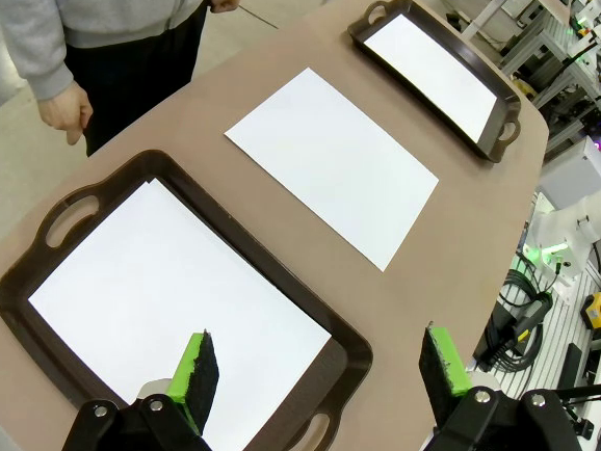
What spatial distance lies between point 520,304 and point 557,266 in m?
0.154

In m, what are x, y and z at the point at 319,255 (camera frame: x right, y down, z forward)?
(0.025, 0.039, 0.491)

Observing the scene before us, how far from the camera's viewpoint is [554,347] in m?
0.760

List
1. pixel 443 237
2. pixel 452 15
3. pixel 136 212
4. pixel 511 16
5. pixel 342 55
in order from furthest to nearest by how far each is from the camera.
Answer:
pixel 511 16 > pixel 452 15 > pixel 342 55 > pixel 443 237 > pixel 136 212

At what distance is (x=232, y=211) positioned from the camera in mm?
473

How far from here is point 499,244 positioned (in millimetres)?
609

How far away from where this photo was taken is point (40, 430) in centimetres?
30.6

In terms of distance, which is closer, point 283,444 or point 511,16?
point 283,444

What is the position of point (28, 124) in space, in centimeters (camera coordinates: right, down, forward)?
(-121.6, -44.8, 132.2)

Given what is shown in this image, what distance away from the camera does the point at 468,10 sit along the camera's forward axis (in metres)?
2.726

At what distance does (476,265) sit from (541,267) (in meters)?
0.383

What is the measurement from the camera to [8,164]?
124.0 cm

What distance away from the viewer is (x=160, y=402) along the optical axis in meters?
0.091

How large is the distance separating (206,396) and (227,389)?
1.006 ft

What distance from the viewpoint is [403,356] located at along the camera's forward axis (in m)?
0.478

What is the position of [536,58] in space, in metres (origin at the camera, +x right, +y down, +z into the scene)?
(1.549, -1.103, 1.960)

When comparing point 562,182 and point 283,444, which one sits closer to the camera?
point 283,444

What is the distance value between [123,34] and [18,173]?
117.2 cm

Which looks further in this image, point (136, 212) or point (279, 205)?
point (279, 205)

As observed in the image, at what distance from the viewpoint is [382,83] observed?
2.127 feet

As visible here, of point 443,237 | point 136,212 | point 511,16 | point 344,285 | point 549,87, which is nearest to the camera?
point 136,212

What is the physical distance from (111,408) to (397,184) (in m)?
0.542

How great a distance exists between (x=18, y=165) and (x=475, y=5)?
12.275 feet
